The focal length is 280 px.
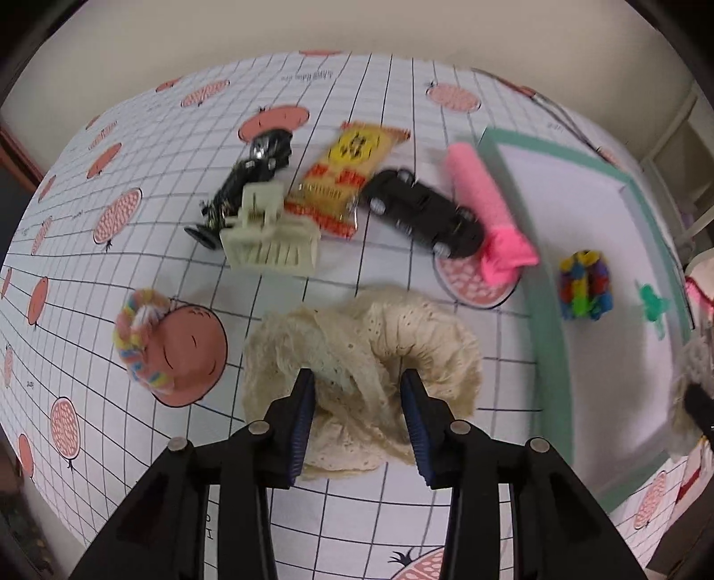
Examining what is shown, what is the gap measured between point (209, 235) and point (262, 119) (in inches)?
5.84

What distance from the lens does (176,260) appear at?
0.17m

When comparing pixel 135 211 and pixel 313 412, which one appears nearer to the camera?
pixel 313 412

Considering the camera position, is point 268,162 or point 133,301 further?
point 268,162

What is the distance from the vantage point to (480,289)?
0.15 meters

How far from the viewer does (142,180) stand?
198 mm

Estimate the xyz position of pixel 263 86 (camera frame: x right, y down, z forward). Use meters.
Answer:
(-0.110, -0.266, 0.238)

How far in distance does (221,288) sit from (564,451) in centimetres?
22.2

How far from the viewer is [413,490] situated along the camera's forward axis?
0.398ft

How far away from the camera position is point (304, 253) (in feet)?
0.46

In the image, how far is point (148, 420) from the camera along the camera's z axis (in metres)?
0.13

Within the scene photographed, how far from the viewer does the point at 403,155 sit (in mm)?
190

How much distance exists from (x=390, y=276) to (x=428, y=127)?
15.8 centimetres

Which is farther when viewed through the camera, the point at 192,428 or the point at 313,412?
the point at 192,428

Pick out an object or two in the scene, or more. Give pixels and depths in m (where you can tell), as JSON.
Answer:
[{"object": "pink roll", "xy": [482, 196], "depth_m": 0.148}, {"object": "cream plastic toy", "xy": [268, 241]}, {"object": "snack packet", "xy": [344, 179], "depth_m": 0.150}, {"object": "cream lace scrunchie", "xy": [366, 330]}, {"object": "black toy car", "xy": [424, 214], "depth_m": 0.145}, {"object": "pastel scrunchie", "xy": [139, 339]}]

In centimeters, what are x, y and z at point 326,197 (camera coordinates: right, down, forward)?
(-1.7, -6.5, 15.2)

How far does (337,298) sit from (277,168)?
0.11 metres

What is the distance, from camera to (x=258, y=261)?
5.96 inches
